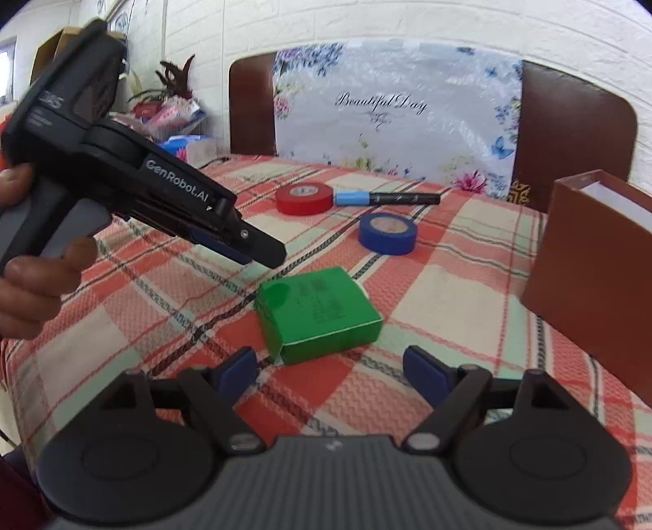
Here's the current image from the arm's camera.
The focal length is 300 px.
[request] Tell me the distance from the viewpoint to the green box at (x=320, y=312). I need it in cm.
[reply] about 16.6cm
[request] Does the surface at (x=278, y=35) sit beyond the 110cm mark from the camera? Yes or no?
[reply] no
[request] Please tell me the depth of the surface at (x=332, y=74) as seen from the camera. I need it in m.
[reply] about 0.452m
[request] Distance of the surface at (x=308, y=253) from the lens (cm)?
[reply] about 25.8cm
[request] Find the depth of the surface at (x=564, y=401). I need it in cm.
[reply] about 6.2cm
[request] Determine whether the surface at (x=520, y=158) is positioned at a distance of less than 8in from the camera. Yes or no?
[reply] no
